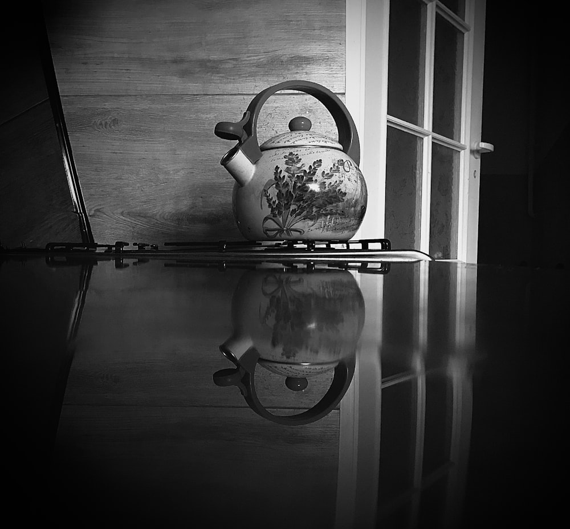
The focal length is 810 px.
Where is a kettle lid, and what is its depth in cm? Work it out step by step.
Location: (300, 137)
Edge pixels: (259, 146), (337, 141)
Apparent span = sqrt((337 - 259)^2 + (146 - 141)^2) = 78 px
Real span: about 11.3 cm
Distance = focal length * real span / apparent span = 810 * 11.3 / 78 = 117.3 cm
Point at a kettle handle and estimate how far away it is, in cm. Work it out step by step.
Location: (306, 87)
Edge pixels: (216, 125), (351, 118)
Apparent span = sqrt((351 - 216)^2 + (125 - 118)^2) = 135 px
Real span: about 20.4 cm
Distance = focal length * real span / apparent span = 810 * 20.4 / 135 = 122.4 cm
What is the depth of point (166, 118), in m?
1.438
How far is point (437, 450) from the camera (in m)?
0.461
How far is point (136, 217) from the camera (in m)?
1.453
